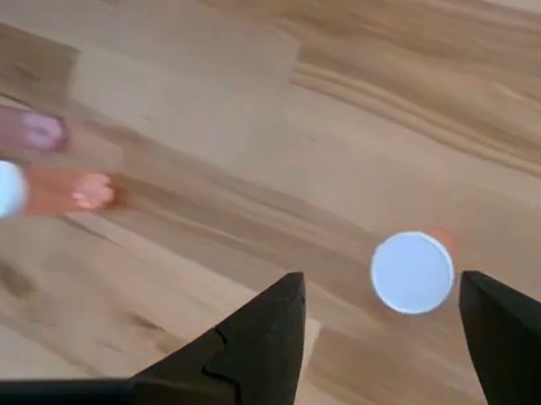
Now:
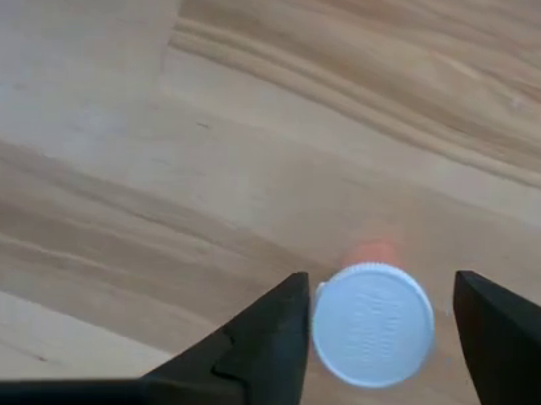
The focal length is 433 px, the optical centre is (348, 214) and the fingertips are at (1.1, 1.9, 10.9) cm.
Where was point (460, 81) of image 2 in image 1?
[505, 102]
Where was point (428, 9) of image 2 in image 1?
[479, 47]
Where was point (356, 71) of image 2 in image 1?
[423, 97]
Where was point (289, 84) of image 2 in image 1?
[374, 109]
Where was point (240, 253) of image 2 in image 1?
[331, 232]
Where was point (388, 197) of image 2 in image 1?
[446, 194]
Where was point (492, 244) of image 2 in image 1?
[530, 233]
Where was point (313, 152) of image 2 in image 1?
[390, 159]
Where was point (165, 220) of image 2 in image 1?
[280, 206]
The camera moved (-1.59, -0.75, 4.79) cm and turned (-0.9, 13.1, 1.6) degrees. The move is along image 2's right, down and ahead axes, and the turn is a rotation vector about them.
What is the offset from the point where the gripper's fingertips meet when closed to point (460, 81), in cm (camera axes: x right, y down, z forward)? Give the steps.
Same point in image 1: (505, 102)
Lens distortion: small
Corrected for the turn = (505, 102) rotated by (0.9, -13.1, -1.6) degrees = (397, 98)
Disparity in x = 397 − 460 = -63 px
Pixels from centre = 397 − 348 = 49 px
Depth = (focal length × move right − pixels from centre × move ahead) / disparity = (433 × (-1.59) − 49 × 4.79) / (-63) = (-688.47 − 234.71) / (-63) = -923.18 / (-63) = 14.7 cm
Right of the camera = (x − centre x) × depth / focal length = (460 − 348) × 14.7 / 433 = 3.8 cm
Down from the camera = (y − centre y) × depth / focal length = (81 − 214) × 14.7 / 433 = -4.5 cm
Offset = (right, down, depth) − fingertips = (3.8, -4.5, 14.7) − (1.1, 1.9, 10.9) = (2.7, -6.4, 3.8) cm
Would closing now pinch that exact spot? no
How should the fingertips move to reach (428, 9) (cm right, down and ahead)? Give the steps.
Same point in image 1: (479, 47)
Lens distortion: small
Corrected for the turn = (479, 47) rotated by (0.9, -13.1, -1.6) degrees = (372, 44)
Disparity in x = 372 − 428 = -56 px
Pixels from centre = 372 − 348 = 24 px
Depth = (focal length × move right − pixels from centre × move ahead) / disparity = (433 × (-1.59) − 24 × 4.79) / (-56) = (-688.47 − 114.96) / (-56) = -803.43 / (-56) = 14.3 cm
Right of the camera = (x − centre x) × depth / focal length = (428 − 348) × 14.3 / 433 = 2.6 cm
Down from the camera = (y − centre y) × depth / focal length = (9 − 214) × 14.3 / 433 = -6.8 cm
Offset = (right, down, depth) − fingertips = (2.6, -6.8, 14.3) − (1.1, 1.9, 10.9) = (1.5, -8.7, 3.4) cm
Would closing now pinch that exact spot? no
